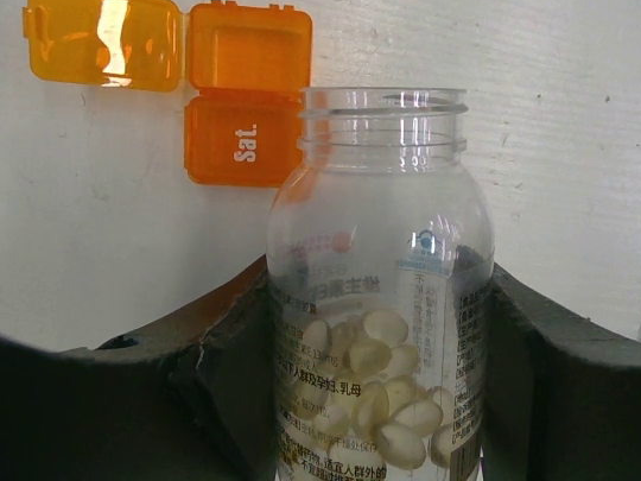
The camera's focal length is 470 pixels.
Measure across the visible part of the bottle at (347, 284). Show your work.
Actual span ≈ 4.7 cm
Edge pixels: (272, 284), (486, 284)
Span in pixels = 486 - 272 = 214 px
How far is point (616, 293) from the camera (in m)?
0.199
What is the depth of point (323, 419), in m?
0.092
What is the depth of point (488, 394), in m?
0.109
